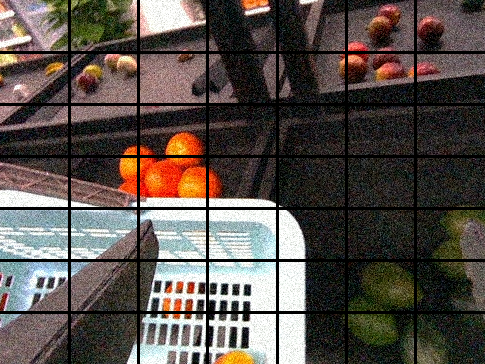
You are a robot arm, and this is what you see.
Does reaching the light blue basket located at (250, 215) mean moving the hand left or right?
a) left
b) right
a
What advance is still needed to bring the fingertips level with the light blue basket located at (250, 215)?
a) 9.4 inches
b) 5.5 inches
b
